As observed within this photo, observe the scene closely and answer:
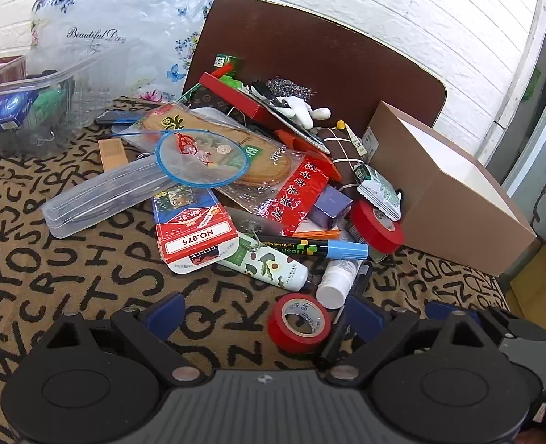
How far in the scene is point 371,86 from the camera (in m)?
0.449

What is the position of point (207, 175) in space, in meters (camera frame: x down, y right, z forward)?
(-0.045, -0.063, 0.253)

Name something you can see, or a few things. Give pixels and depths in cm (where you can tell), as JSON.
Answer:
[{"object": "larger red tape roll", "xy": [377, 225], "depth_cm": 27.7}, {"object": "clear pencil case", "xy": [105, 198]}, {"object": "white bottle", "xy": [336, 279], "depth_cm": 23.4}, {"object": "blue-rimmed round net", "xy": [203, 158]}, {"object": "blue-capped chalk marker", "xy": [316, 246], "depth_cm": 25.1}, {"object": "tabletop", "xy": [69, 274], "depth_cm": 17.2}]

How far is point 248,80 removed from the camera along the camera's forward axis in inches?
17.93

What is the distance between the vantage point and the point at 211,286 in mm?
216

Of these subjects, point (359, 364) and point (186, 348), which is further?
point (186, 348)

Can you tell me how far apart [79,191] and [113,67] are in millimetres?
362

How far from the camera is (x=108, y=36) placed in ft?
1.232

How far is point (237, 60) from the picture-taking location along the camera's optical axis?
0.420 metres

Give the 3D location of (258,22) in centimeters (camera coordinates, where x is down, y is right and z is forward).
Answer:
(-35.8, -2.2, 38.5)

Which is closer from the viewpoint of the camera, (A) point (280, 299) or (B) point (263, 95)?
(A) point (280, 299)

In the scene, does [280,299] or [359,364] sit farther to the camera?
[280,299]

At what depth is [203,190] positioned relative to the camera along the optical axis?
0.256 metres

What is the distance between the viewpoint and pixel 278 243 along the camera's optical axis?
251mm

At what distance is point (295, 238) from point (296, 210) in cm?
2.9

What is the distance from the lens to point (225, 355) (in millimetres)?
172

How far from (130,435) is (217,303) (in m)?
0.174

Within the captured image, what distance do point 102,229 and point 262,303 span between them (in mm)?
165
